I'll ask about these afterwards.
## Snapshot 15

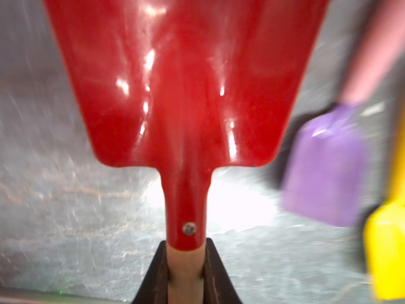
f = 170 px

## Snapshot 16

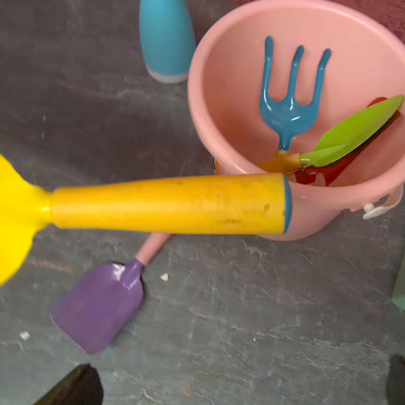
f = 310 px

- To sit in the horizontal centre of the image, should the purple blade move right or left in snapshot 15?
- left
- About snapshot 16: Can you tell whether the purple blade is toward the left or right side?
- left
